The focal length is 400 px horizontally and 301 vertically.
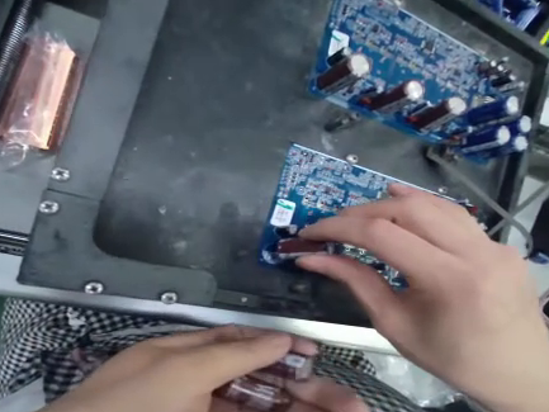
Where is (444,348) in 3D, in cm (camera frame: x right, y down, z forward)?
(7.0, 7.8, 16.1)

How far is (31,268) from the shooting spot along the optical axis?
126mm

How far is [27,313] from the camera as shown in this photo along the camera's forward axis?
0.358 m

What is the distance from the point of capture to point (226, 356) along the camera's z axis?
0.464 feet

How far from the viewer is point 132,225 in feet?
0.614

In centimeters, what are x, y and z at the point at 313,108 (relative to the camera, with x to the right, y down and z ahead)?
(2.1, -7.2, 25.3)

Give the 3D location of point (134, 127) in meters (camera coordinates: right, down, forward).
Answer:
(-0.069, -0.049, 0.198)

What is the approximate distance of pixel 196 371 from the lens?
12.8 cm

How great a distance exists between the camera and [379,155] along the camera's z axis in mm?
277

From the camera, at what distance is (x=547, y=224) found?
0.629 meters

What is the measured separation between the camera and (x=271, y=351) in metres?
0.160

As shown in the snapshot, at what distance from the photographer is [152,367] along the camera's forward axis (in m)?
0.124
